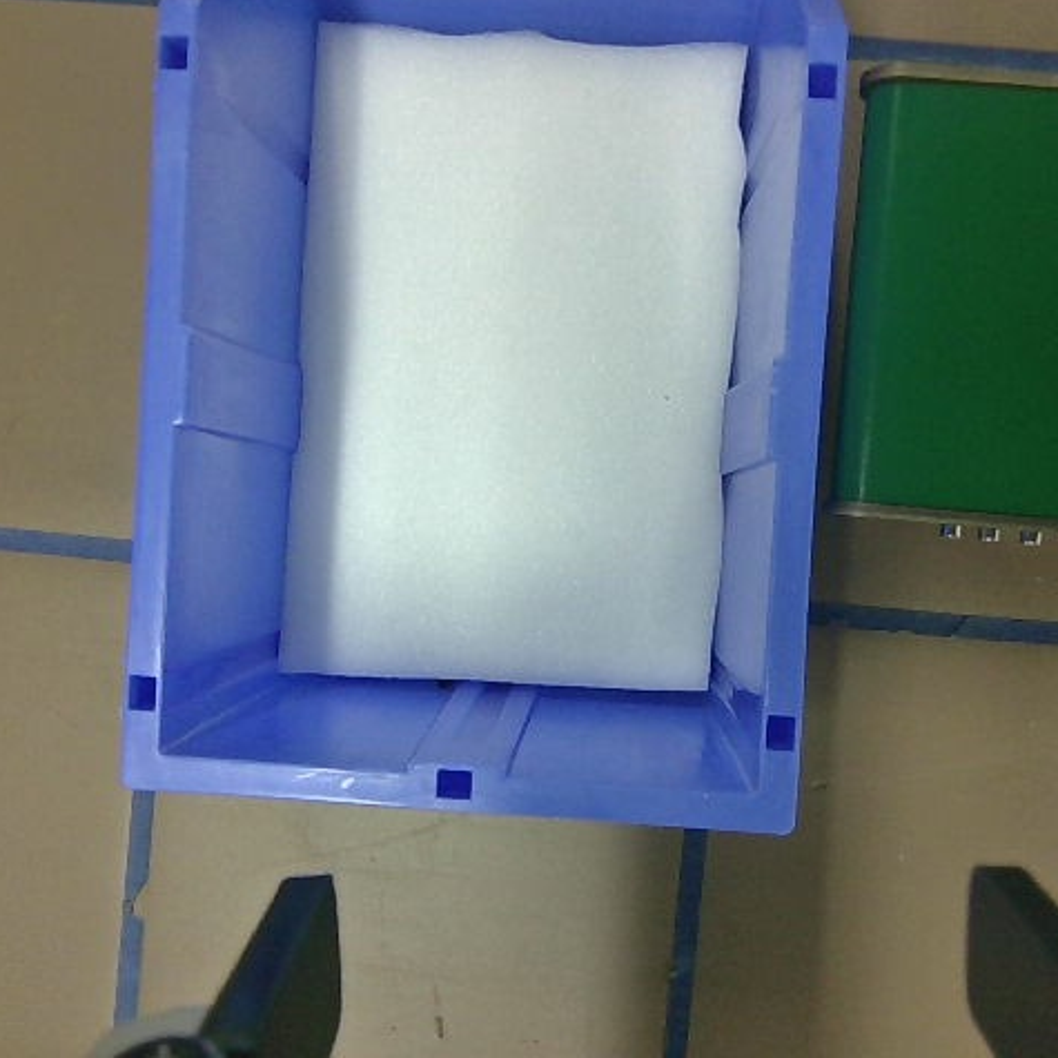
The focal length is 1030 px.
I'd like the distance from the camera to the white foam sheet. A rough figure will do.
~40 centimetres
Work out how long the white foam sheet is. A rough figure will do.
~25 centimetres
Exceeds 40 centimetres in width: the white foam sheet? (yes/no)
no
